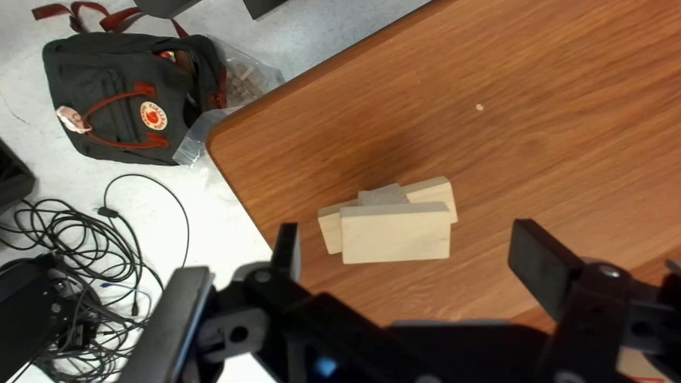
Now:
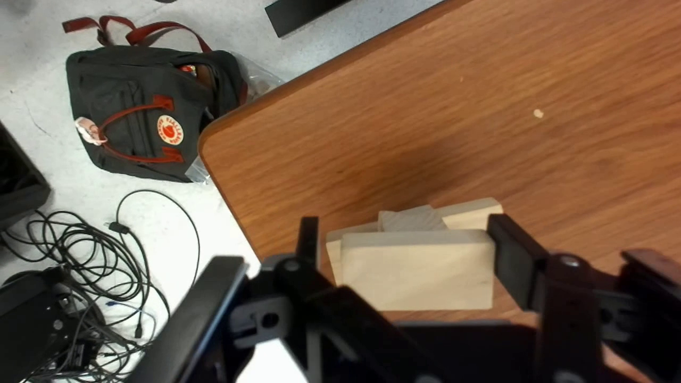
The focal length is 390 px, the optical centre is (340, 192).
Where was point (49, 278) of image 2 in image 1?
[42, 265]
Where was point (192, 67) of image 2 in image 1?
[171, 53]
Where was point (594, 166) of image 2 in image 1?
[523, 146]
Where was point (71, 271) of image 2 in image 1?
[63, 257]
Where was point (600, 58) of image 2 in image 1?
[525, 62]
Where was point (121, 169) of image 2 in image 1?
[106, 156]
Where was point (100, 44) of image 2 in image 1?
[74, 31]
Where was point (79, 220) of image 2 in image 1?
[66, 207]
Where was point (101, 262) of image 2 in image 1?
[92, 246]
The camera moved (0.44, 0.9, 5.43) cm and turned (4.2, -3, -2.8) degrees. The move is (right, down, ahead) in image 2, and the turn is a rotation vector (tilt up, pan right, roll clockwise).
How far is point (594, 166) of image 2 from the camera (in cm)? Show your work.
In image 1: (523, 146)
Lens distortion: small
Without the rotation = (523, 146) rotated by (-4.2, 3, 2.8) degrees = (549, 184)
Shift in x = 549 - 594 = -45 px
Pixels from centre = 549 - 340 = 209 px
Depth = (focal length × move right - pixels from centre × move ahead) / shift = (390 × 0.44 - 209 × 5.43) / (-45) = (171.6 - 1134.87) / (-45) = -963.27 / (-45) = 21.4 cm
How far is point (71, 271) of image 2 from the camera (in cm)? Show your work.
In image 1: (63, 257)
Lens distortion: small
Without the rotation = (63, 257) rotated by (-4.2, 3, 2.8) degrees = (86, 271)
Shift in x = 86 - 71 = 15 px
Pixels from centre = 86 - 340 = -254 px
Depth = (focal length × move right - pixels from centre × move ahead) / shift = (390 × 0.44 - (-254) × 5.43) / 15 = (171.6 - (-1379.22)) / 15 = 1550.82 / 15 = 103.4 cm
